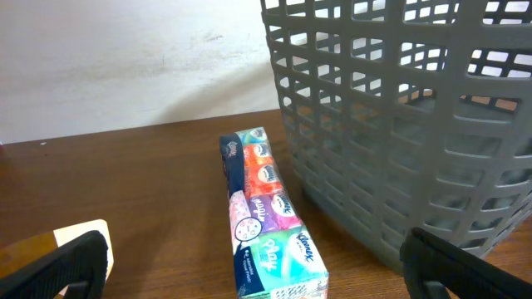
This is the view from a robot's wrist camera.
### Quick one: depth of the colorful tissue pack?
approx. 223 millimetres

